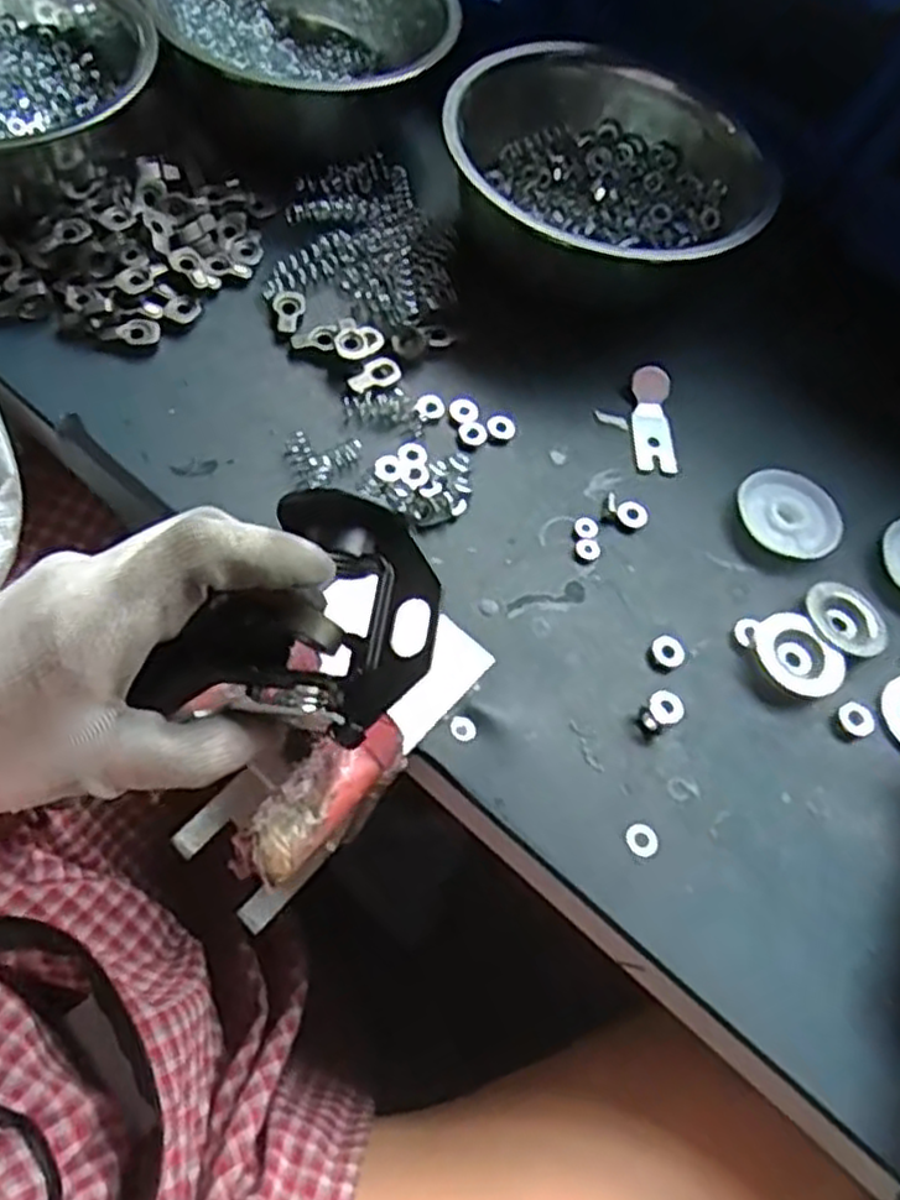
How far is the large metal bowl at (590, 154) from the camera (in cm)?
48.2
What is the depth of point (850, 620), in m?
0.396
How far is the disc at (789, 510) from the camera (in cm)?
42.8
